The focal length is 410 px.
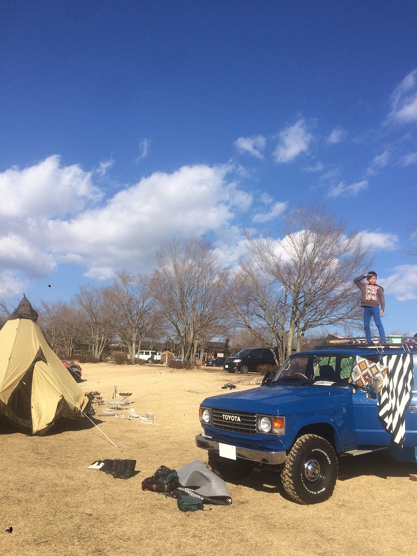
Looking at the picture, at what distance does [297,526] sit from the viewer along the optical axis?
4223 millimetres

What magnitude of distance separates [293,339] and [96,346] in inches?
1303

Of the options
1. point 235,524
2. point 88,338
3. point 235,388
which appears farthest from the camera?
point 88,338

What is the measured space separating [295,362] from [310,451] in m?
1.94

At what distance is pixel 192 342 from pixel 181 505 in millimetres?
24330

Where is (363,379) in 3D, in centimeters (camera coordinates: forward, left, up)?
(564, -211, -139)

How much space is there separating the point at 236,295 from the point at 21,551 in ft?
54.8

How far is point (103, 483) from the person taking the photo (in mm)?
5602

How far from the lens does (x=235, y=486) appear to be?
5594 mm

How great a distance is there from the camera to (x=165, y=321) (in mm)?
33656

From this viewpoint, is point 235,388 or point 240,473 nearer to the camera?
point 240,473

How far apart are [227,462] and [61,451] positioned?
357 cm

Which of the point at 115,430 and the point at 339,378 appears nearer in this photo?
the point at 339,378

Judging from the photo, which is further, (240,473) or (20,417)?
(20,417)

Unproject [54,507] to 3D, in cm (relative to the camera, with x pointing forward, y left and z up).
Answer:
(463, 172, -256)

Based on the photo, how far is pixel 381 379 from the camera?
5695 mm

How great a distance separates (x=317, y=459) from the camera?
4961 millimetres

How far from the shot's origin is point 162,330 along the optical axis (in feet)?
137

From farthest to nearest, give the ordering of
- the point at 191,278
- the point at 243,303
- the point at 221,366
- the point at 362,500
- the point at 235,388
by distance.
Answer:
1. the point at 221,366
2. the point at 191,278
3. the point at 243,303
4. the point at 235,388
5. the point at 362,500

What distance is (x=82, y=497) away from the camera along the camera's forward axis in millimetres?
4973

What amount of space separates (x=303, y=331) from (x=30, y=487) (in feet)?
48.2

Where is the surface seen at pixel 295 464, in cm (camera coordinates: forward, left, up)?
(467, -98, -210)

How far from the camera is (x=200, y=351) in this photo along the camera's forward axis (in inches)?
1903
